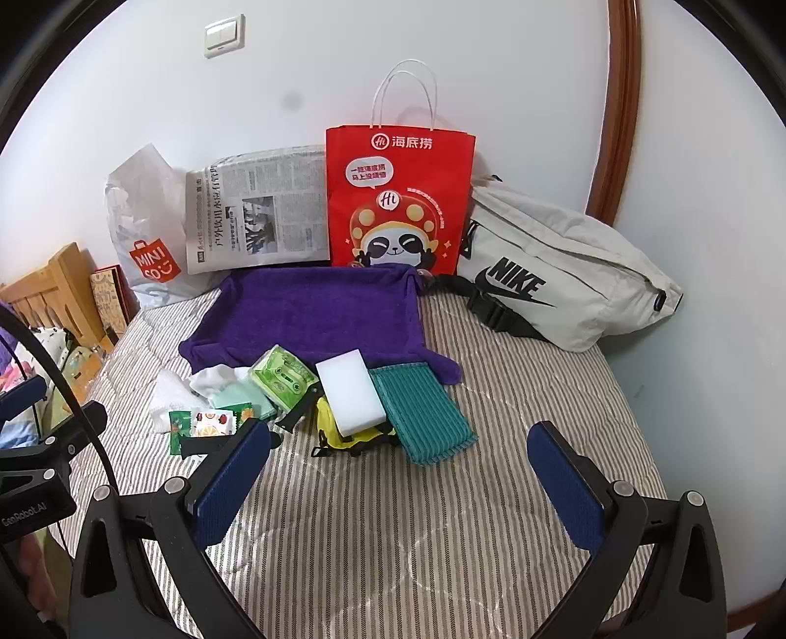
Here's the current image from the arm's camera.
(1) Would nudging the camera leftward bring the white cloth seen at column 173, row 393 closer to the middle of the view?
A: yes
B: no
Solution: A
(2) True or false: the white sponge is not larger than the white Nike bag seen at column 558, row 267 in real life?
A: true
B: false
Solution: A
